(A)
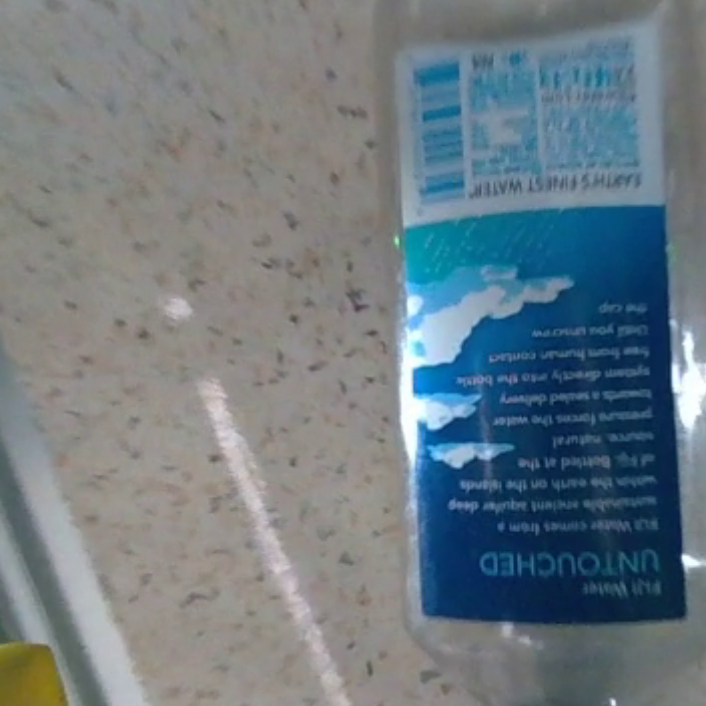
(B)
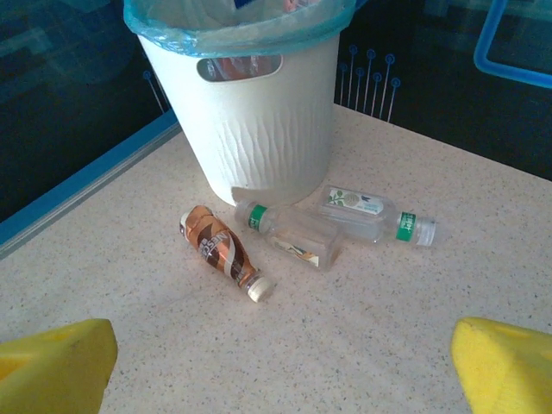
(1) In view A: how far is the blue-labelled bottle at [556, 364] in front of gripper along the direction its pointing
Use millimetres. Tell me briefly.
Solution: It's 38 mm.
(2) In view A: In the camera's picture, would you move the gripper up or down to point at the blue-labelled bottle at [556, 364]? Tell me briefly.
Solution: Up in the wrist-cam view.
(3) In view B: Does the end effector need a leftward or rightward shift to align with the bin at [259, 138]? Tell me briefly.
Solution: Should be left.
